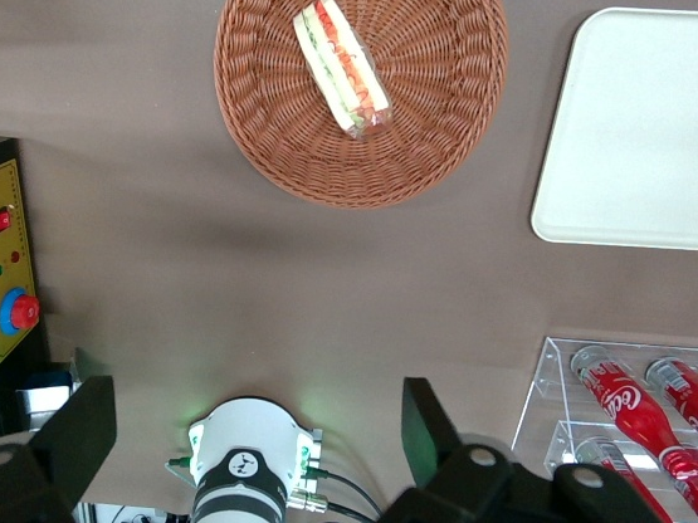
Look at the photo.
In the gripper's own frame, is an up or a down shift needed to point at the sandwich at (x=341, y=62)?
up
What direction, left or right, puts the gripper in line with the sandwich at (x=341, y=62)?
right
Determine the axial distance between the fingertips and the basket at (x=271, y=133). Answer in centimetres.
40.7 centimetres
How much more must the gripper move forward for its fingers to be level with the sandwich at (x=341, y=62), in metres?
0.315 metres
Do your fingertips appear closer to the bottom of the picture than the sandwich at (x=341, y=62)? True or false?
true
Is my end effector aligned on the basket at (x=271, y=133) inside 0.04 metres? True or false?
false
